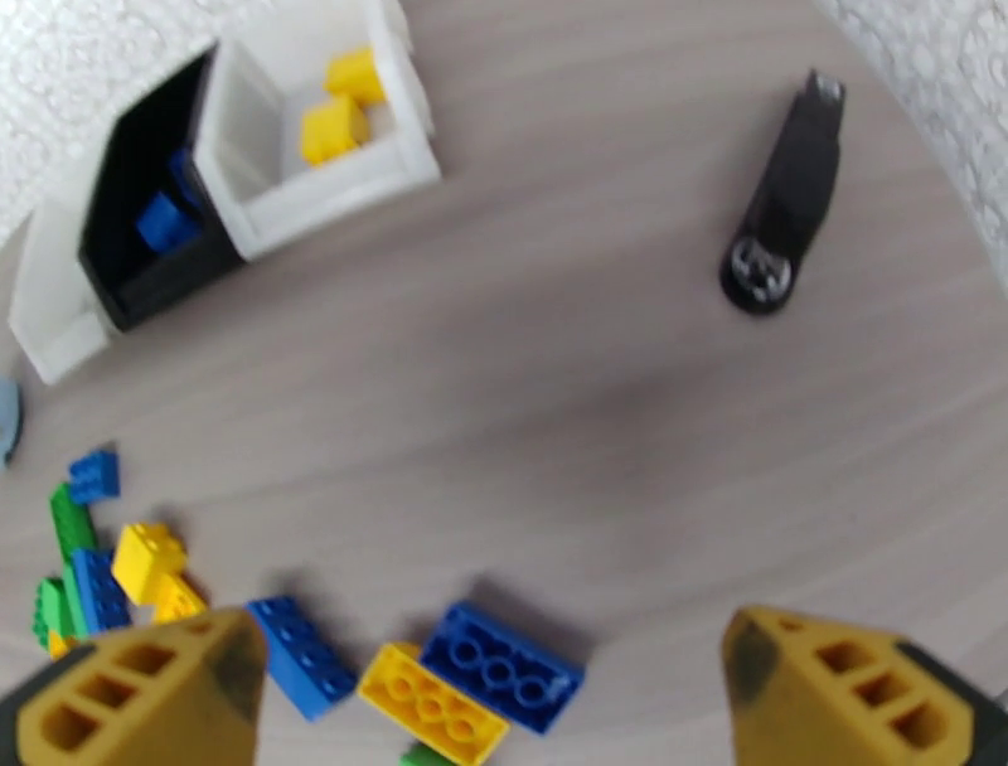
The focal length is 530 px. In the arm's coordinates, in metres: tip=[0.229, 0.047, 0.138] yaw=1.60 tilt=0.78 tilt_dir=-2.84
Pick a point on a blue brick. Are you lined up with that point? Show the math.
Blue brick: pixel (504, 649)
Going straight down, the gripper lands at: (584, 580)
Error right in the picture ≈ -0.032 m
Error up in the picture ≈ -0.028 m
Picture right, in the arm's axes = (cos(yaw), sin(yaw)) = (cos(1.60), sin(1.60)) = (-0.029, 1.000)
Picture up, in the arm's axes = (-sin(yaw), cos(yaw)) = (-1.000, -0.029)
Move = error right * picture right + error up * picture up = -0.032 * (-0.029, 1.000) + (-0.028) * (-1.000, -0.029) = (0.029, -0.031) m
Target = tip + move = (0.229, 0.047) + (0.029, -0.031) = (0.258, 0.016) m
Distance to move = sqrt(0.029^2 + (-0.031)^2) = 0.042 m
Lined up (within 0.02 m)? 0.042 >= 0.02, so no
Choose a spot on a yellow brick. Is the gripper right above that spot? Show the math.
Yellow brick: pixel (435, 693)
Going straight down, the gripper lands at: (584, 580)
Error right in the picture ≈ -0.060 m
Error up in the picture ≈ -0.049 m
Picture right, in the arm's axes = (cos(yaw), sin(yaw)) = (cos(1.60), sin(1.60)) = (-0.029, 1.000)
Picture up, in the arm's axes = (-sin(yaw), cos(yaw)) = (-1.000, -0.029)
Move = error right * picture right + error up * picture up = -0.060 * (-0.029, 1.000) + (-0.049) * (-1.000, -0.029) = (0.051, -0.059) m
Target = tip + move = (0.229, 0.047) + (0.051, -0.059) = (0.280, -0.012) m
Distance to move = sqrt(0.051^2 + (-0.059)^2) = 0.078 m
Lined up (within 0.02 m)? 0.078 >= 0.02, so no
